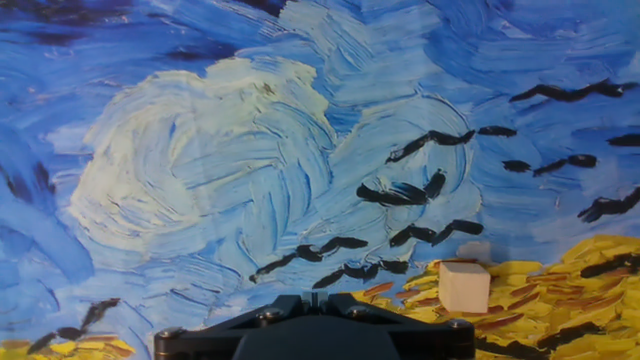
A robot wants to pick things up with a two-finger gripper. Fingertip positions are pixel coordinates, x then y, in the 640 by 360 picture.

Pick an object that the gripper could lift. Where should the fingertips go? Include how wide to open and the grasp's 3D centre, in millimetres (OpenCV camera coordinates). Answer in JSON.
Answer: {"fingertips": [[427, 282], [493, 285]], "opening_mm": 52, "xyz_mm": [109, 86, 359]}

